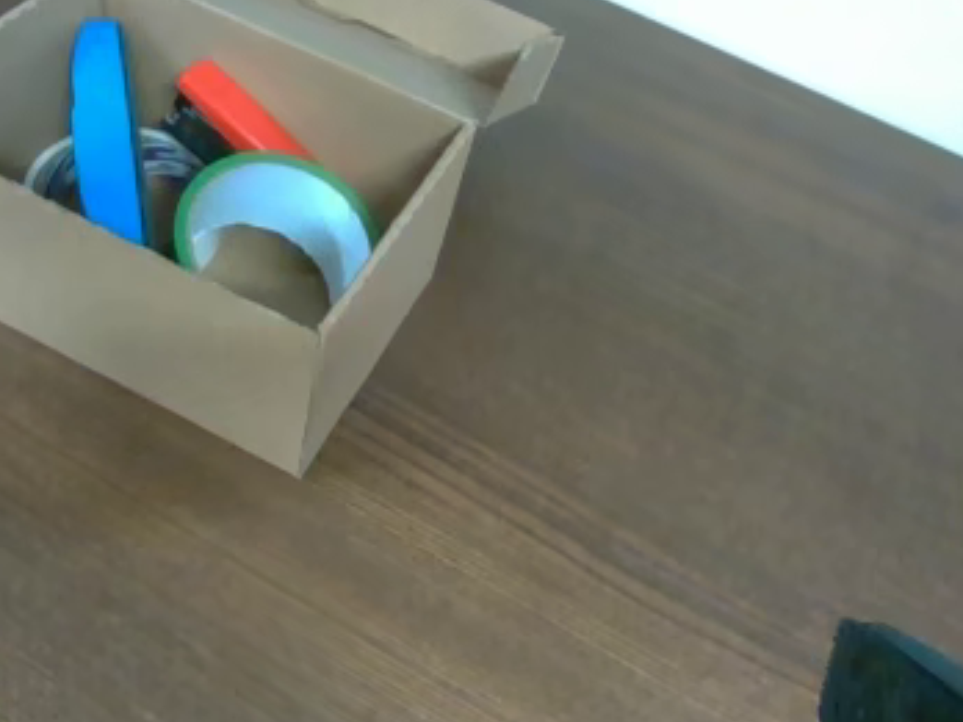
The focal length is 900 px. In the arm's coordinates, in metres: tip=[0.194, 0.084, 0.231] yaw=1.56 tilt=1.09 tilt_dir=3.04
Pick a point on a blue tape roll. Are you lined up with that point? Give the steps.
Blue tape roll: pixel (101, 120)
Where the gripper would land if lowered straight down: below the image
Offset right in the image ≈ -0.101 m
Offset up in the image ≈ 0.261 m
Image right, in the arm's axes = (cos(yaw), sin(yaw)) = (cos(1.56), sin(1.56)) = (0.011, 1.000)
Image up, in the arm's axes = (-sin(yaw), cos(yaw)) = (-1.000, 0.011)
Move = offset right * image right + offset up * image up = -0.101 * (0.011, 1.000) + 0.261 * (-1.000, 0.011) = (-0.262, -0.098) m
Target = tip + move = (0.194, 0.084) + (-0.262, -0.098) = (-0.068, -0.014) m
Length of the move = sqrt((-0.262)^2 + (-0.098)^2) = 0.280 m
Lined up (within 0.02 m)? 0.280 >= 0.02, so no
